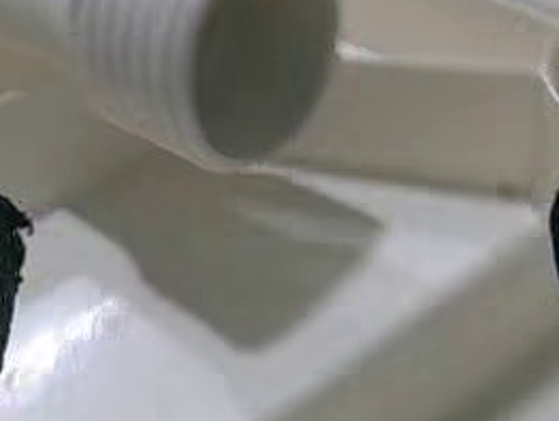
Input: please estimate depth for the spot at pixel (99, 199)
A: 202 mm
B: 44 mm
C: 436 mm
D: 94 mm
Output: A
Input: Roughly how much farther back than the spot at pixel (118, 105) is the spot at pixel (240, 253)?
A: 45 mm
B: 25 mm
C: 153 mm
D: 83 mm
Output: B
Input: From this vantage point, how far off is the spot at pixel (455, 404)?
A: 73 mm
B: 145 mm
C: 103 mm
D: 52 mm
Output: B
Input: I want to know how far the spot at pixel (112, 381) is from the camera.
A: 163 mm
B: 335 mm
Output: A
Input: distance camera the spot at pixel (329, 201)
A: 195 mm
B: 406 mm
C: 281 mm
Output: A
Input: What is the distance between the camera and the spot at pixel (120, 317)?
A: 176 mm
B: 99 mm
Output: A
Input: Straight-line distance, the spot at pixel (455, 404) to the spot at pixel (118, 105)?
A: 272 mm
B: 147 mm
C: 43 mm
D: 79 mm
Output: D
